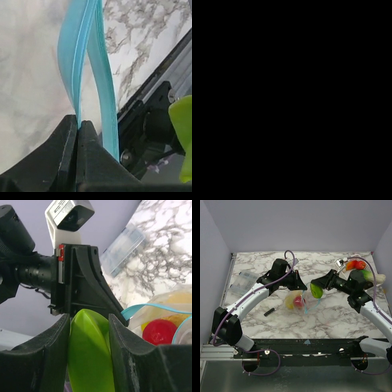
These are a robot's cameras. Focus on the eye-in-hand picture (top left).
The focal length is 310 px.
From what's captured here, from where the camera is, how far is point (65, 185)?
0.082 meters

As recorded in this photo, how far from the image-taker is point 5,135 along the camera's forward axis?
14.60 inches

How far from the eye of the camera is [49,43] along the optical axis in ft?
1.340

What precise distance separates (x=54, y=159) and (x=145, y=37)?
0.507 metres

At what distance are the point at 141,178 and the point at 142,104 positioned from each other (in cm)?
14.4

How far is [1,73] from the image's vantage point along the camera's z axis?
359 millimetres

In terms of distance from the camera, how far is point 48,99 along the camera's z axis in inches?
16.36

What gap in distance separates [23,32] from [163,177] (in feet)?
1.456

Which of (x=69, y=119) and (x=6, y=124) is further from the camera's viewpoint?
(x=6, y=124)

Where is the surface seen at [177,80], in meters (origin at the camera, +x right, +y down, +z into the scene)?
(0.175, -0.033, 0.678)

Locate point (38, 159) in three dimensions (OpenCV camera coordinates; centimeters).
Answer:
(-1.7, 1.9, 9.2)

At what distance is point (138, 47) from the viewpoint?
560mm

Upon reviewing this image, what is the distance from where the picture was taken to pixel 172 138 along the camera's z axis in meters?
0.542

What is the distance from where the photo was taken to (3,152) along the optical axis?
37.2cm

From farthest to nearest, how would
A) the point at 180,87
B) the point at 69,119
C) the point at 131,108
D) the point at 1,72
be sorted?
the point at 180,87
the point at 131,108
the point at 1,72
the point at 69,119

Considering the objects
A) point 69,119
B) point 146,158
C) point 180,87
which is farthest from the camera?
point 180,87

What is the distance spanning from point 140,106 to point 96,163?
49.0 centimetres

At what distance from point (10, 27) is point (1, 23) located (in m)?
0.012

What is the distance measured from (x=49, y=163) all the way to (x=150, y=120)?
495 millimetres

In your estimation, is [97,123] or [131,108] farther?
[131,108]

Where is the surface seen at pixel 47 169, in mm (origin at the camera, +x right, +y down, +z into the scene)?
(-13, 20, 85)

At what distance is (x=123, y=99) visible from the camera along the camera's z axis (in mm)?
541
